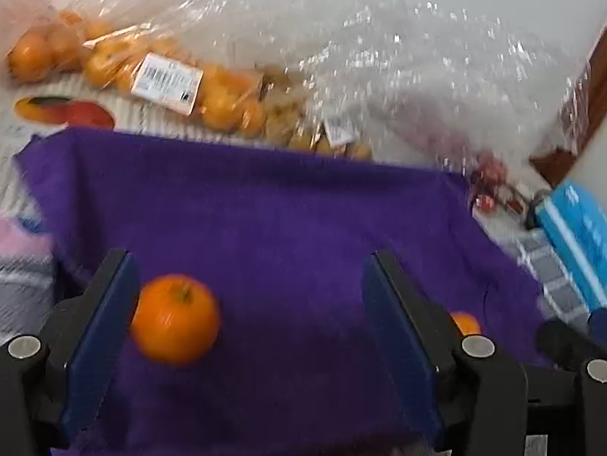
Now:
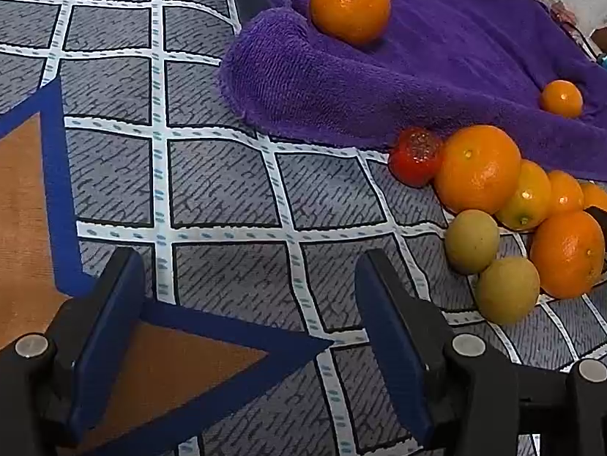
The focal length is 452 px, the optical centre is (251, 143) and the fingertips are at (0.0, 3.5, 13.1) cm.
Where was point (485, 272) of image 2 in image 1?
out of view
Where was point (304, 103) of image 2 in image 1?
out of view
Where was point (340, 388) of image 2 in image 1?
out of view
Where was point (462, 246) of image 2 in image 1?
out of view
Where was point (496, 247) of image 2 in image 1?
out of view
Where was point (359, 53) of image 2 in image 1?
[182, 382]
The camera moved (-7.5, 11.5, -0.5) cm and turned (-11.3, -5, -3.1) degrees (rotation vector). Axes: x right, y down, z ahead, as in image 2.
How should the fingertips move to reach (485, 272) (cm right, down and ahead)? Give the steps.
In image 1: out of view, so can't triangulate
Depth ≈ 14.8 cm
Right of the camera ≈ 8.8 cm
Down from the camera ≈ 4.8 cm
From the fingertips = (right, down, depth) − fingertips = (8.8, 4.8, 14.8) − (0.0, 3.5, 13.1) = (8.8, 1.3, 1.7) cm
Would the fingertips close on that exact spot? no
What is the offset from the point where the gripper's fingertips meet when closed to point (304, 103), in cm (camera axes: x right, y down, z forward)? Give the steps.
In image 1: out of view, so can't triangulate
Depth ≈ 16.4 cm
Right of the camera = (x − centre x) × depth ÷ focal length = (304 − 251) × 16.4 ÷ 452 = 1.9 cm
Down from the camera = (y − centre y) × depth ÷ focal length = (103 − 143) × 16.4 ÷ 452 = -1.5 cm
From the fingertips = (right, down, depth) − fingertips = (1.9, -1.5, 16.4) − (0.0, 3.5, 13.1) = (1.9, -5.0, 3.3) cm
Would the fingertips close on that exact spot? no
